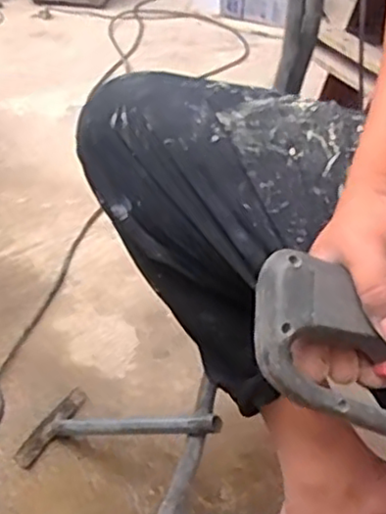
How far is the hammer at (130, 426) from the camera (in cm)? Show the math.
Edges: (14, 457), (220, 418)
True size parallel to the image plane ≈ 27.4 cm
Apparent size = √((220 − 14)² + (457 − 418)²) = 210 px
Focal length ≈ 680 px
Depth = focal length × true size / apparent size = 680 × 27.4 / 210 = 88.7 cm
